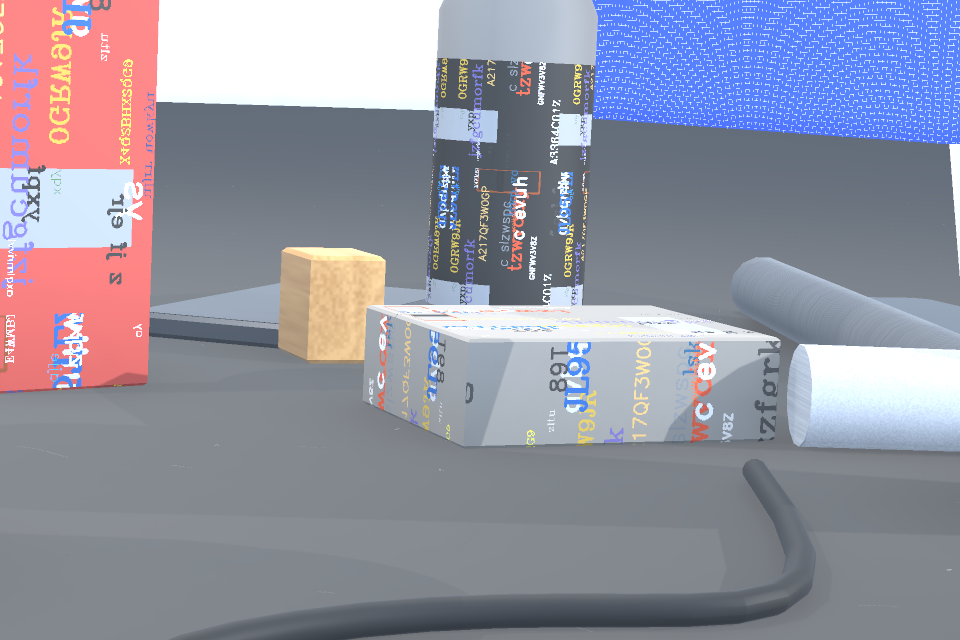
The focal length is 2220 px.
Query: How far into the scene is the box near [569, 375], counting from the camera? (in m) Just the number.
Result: 0.56
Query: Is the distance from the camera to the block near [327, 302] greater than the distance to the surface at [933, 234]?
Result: no
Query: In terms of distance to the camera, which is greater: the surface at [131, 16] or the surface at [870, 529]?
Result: surface at [131, 16]
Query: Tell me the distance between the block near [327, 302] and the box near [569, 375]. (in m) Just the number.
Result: 0.15
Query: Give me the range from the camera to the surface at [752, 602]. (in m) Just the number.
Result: 0.39
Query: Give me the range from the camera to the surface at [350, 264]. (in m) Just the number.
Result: 0.69
